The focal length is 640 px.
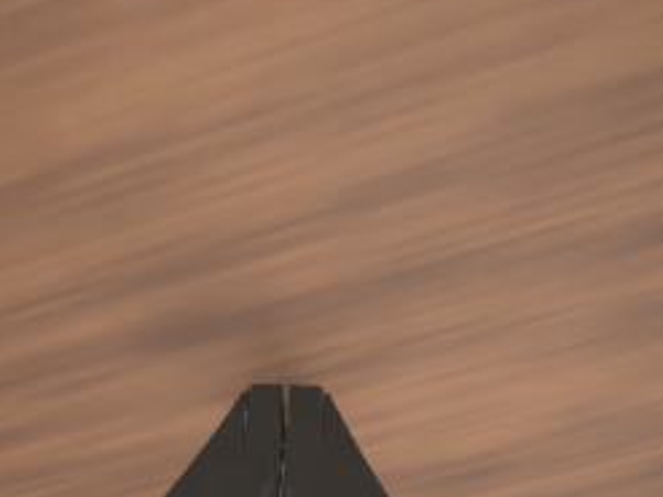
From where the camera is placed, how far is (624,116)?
4.76 inches

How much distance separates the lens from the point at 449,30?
0.374 ft

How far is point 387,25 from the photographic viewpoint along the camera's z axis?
11.3cm

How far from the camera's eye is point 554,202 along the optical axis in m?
0.125

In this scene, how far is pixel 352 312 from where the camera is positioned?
0.130 meters

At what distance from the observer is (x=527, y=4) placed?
11.3 cm

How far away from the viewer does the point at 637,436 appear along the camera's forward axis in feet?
0.477
